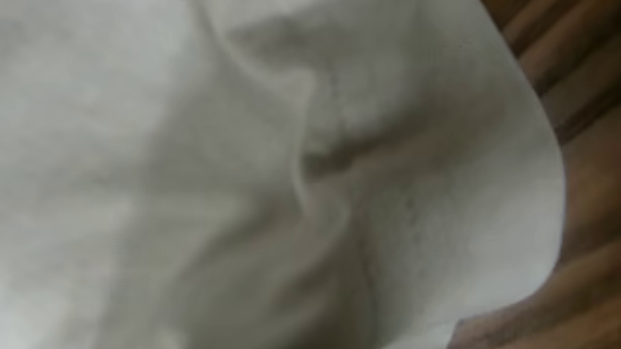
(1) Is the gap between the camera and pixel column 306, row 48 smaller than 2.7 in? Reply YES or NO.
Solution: NO
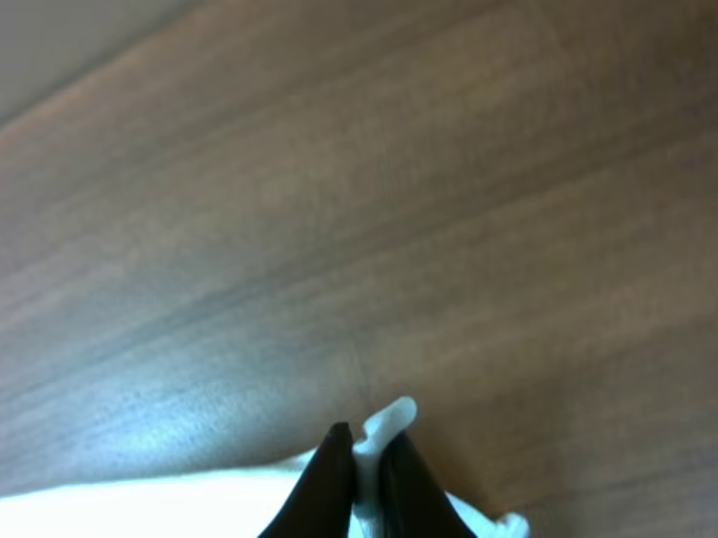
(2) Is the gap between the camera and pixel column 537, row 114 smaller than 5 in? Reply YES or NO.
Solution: NO
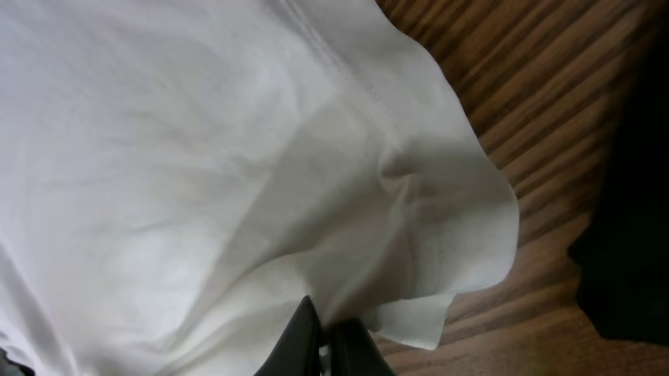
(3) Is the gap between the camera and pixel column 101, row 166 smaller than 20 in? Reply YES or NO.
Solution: YES
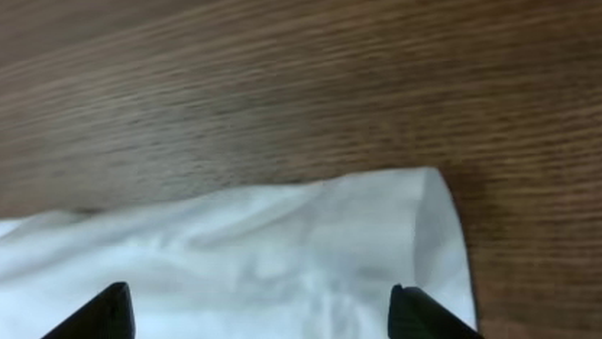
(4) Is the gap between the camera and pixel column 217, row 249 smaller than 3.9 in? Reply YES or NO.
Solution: NO
